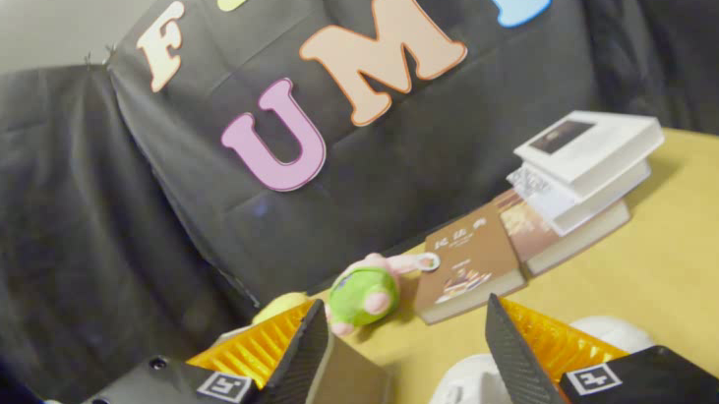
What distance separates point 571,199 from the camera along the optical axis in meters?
0.365

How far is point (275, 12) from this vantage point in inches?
30.67

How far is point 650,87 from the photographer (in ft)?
1.704

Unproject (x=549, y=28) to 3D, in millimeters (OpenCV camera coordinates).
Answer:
(446, -484, 571)

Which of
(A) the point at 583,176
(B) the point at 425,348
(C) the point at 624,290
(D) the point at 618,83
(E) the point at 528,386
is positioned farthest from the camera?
(D) the point at 618,83

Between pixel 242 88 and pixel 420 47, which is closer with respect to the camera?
pixel 420 47

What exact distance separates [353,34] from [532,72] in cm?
47.6

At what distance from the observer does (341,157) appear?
87.4cm

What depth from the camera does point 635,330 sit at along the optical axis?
0.600 ft

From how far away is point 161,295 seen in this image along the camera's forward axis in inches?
32.65

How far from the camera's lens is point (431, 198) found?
85.2 cm

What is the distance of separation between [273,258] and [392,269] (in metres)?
0.569

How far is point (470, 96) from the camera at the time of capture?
0.716 meters

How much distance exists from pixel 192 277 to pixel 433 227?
82.0 centimetres

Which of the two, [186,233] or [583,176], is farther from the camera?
[186,233]

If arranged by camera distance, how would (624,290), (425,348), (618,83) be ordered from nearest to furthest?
1. (624,290)
2. (425,348)
3. (618,83)

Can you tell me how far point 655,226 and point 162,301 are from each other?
1.175m

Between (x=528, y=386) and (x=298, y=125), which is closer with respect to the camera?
(x=528, y=386)

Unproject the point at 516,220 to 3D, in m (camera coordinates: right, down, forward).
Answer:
(0.264, 0.040, 0.500)

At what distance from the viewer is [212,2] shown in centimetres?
82.7

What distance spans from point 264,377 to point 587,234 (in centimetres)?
43.8

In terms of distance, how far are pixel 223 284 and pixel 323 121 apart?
29.45 inches

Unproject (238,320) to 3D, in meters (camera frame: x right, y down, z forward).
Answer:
(-0.439, 0.481, 1.015)
